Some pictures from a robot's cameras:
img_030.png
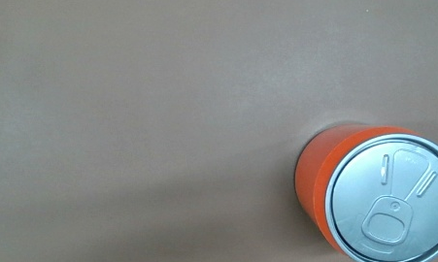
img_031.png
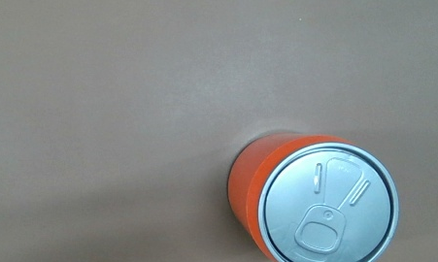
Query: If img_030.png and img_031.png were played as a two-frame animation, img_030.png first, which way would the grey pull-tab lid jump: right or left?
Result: left
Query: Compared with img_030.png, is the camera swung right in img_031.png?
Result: yes
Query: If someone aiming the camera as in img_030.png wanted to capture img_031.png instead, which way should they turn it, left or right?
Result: right
